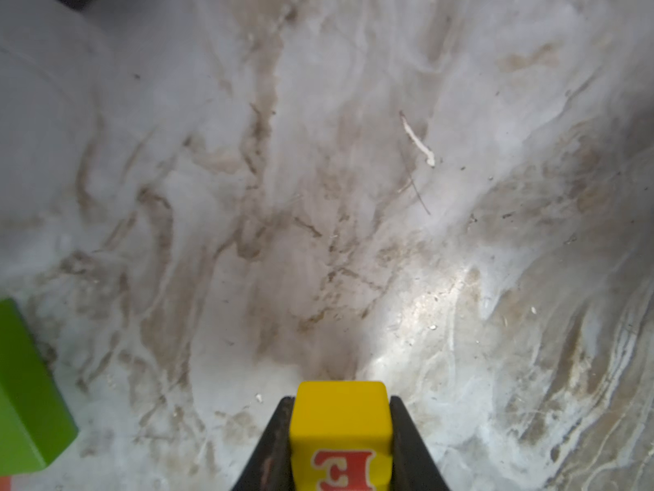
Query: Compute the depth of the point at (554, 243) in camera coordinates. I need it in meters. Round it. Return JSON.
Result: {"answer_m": 0.10}
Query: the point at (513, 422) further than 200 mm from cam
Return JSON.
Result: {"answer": false}
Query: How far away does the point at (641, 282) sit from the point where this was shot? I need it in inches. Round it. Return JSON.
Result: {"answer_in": 4}
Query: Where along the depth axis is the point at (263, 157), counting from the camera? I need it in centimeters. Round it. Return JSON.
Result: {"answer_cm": 9}
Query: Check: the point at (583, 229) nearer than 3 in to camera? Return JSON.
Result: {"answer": false}
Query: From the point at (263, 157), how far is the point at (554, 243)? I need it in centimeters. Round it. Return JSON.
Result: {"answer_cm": 11}
